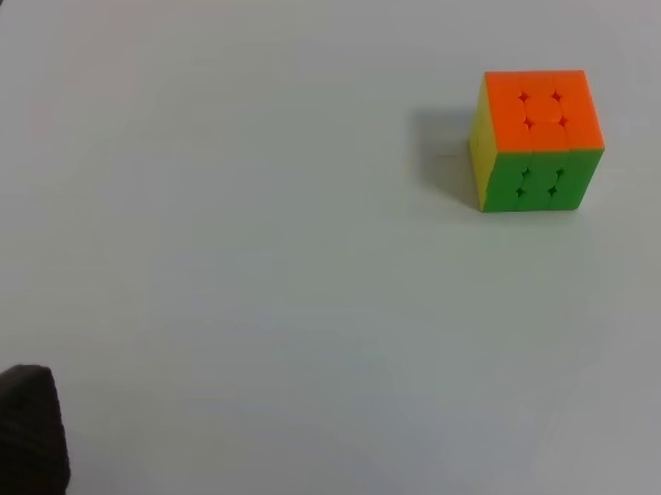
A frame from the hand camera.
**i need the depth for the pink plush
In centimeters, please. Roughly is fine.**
can't see any pink plush

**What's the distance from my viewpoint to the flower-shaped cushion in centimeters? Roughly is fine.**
no flower-shaped cushion in this image

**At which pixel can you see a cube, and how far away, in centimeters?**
(536,140), 39 cm

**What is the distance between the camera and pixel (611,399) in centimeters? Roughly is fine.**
37 cm

